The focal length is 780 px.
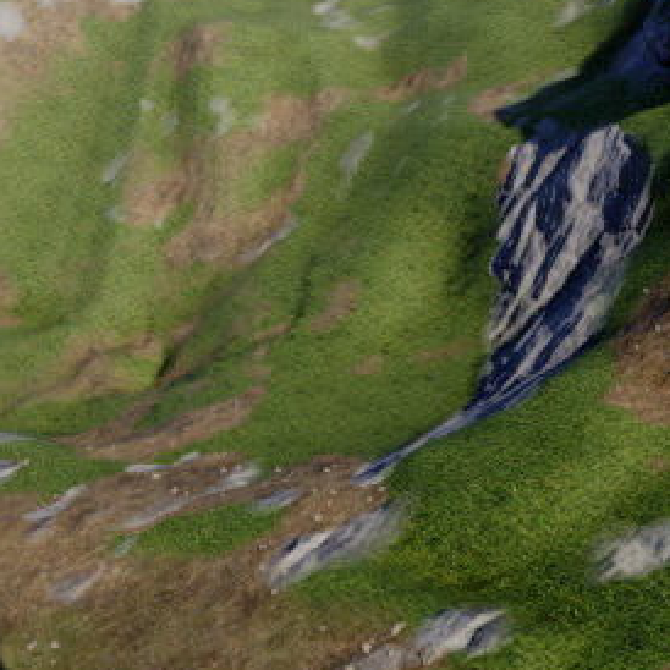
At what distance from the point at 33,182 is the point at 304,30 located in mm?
23954

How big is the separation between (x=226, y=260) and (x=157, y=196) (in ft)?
29.8

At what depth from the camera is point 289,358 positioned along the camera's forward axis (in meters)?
42.4

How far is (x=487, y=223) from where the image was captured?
144 ft

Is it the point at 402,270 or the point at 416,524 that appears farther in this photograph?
the point at 402,270

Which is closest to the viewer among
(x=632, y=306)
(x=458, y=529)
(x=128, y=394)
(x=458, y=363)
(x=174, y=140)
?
(x=458, y=529)

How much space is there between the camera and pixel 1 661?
24592mm

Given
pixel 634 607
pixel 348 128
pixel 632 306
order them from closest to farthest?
1. pixel 634 607
2. pixel 632 306
3. pixel 348 128

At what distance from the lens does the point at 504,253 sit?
135 feet

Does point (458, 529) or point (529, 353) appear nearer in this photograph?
point (458, 529)

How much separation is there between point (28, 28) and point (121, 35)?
702cm

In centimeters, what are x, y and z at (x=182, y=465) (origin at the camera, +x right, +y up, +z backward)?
(-624, -576, -3435)

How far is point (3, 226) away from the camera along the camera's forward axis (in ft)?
206

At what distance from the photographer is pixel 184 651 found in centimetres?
2230

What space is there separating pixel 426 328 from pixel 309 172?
2067 centimetres

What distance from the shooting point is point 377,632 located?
2003cm

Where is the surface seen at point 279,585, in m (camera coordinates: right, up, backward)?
(-1.56, -7.61, -23.35)

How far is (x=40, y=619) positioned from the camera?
84.8 ft

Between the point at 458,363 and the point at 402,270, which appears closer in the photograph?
the point at 458,363

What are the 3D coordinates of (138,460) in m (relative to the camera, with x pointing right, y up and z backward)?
(-8.24, -5.68, -35.38)

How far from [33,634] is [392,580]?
11.6 metres

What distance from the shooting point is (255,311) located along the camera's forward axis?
47976 millimetres

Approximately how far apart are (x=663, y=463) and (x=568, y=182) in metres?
20.6
